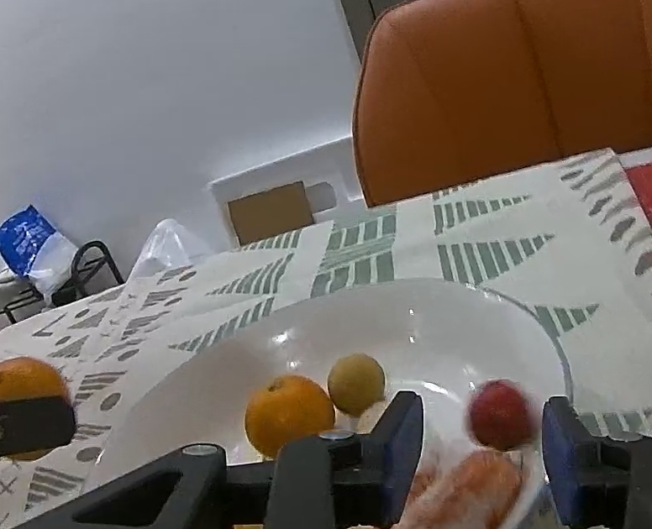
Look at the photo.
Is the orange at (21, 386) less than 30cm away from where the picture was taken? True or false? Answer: true
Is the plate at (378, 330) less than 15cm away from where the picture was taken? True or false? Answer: false
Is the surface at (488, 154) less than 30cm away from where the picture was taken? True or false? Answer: false
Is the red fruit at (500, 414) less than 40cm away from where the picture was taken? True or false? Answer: true
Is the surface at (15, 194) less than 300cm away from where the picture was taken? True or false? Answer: true
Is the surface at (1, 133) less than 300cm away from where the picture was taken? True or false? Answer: true
